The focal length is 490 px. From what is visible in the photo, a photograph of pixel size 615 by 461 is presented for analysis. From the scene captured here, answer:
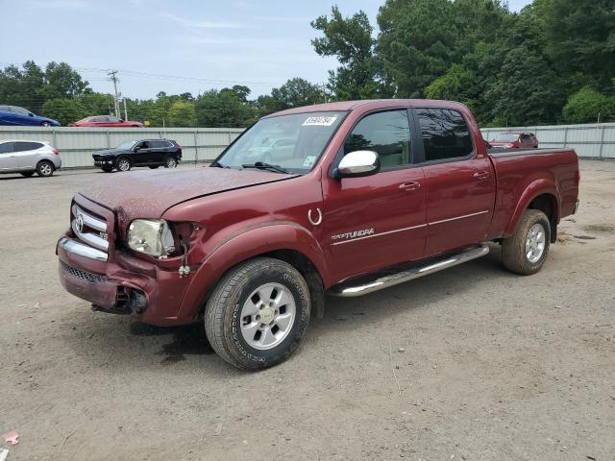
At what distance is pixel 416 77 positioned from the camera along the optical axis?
5650cm

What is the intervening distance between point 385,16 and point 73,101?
167ft

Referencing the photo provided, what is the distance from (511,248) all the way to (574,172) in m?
1.45

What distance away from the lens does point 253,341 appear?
11.0 ft

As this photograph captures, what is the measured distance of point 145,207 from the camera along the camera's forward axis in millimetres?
3162

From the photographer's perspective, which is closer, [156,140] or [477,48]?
[156,140]

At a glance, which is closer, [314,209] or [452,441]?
[452,441]

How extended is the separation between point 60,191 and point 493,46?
47.5 m

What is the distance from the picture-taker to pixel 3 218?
388 inches

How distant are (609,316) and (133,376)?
13.1 ft

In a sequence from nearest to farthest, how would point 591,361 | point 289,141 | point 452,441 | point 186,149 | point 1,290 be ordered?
point 452,441
point 591,361
point 289,141
point 1,290
point 186,149

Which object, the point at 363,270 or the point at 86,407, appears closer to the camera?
the point at 86,407

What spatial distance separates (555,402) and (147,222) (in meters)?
2.77

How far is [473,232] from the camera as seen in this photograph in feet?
16.0

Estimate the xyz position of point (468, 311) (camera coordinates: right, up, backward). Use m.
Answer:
(1.49, -0.75, -4.51)

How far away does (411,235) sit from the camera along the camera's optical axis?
4258mm

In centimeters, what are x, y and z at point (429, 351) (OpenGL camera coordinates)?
(92, -92, -371)

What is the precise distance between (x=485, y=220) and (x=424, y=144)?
3.66ft

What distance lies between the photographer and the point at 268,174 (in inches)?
150

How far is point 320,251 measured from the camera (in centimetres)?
363

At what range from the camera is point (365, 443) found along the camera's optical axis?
2.61 m

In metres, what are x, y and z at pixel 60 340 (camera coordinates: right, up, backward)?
(-2.01, -0.89, -3.96)

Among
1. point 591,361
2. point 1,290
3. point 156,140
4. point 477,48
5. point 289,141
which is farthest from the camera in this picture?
point 477,48
